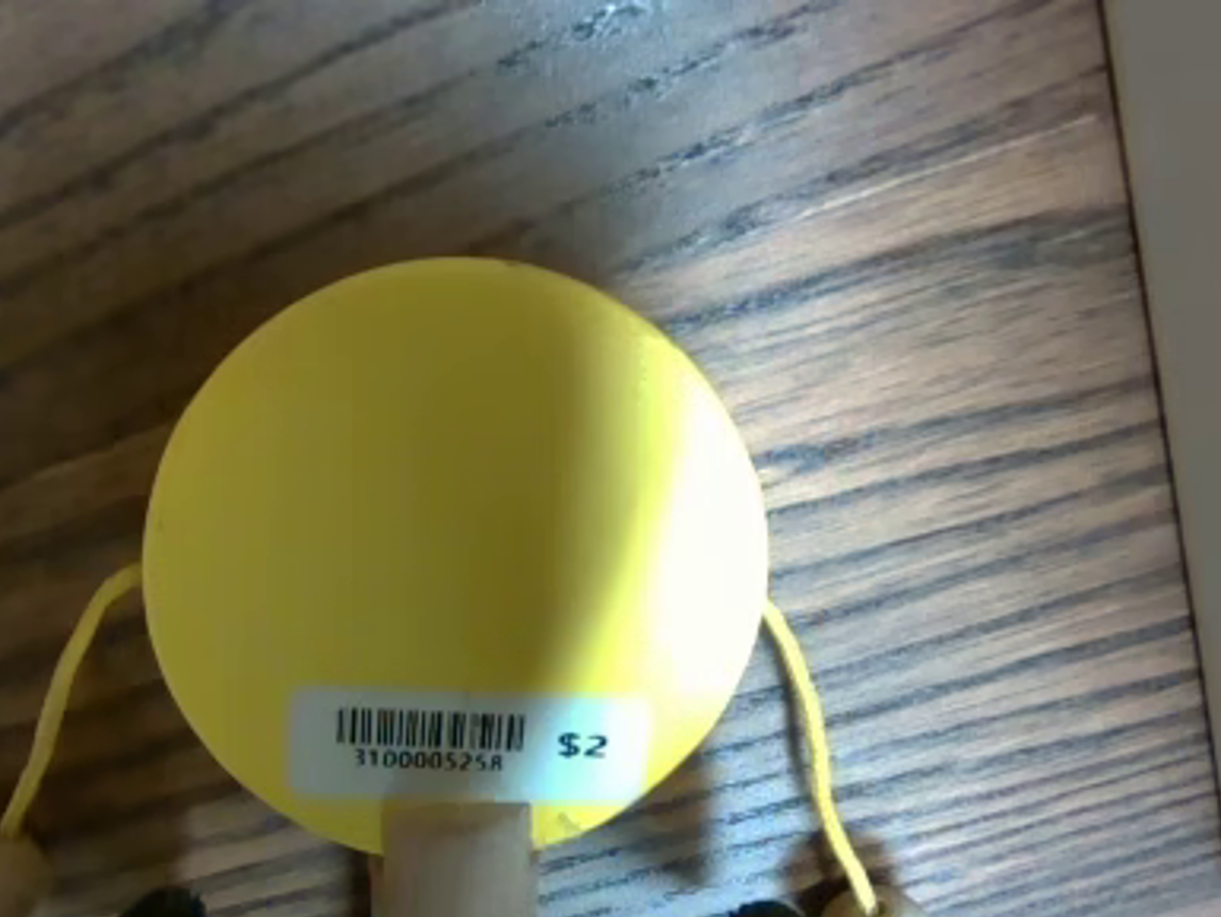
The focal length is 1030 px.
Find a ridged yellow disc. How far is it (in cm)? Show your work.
Position in the image: (458, 512)
Edges: (146, 613), (754, 471)
Size in the image = √((754 - 146)² + (613 - 471)²) = 624 px
Physical size ≈ 4.7 cm
Depth = focal length × physical size / size in the image = 1030 × 4.7 / 624 = 7.8 cm
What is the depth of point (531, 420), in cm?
7.5
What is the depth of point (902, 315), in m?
0.086
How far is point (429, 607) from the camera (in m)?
0.079
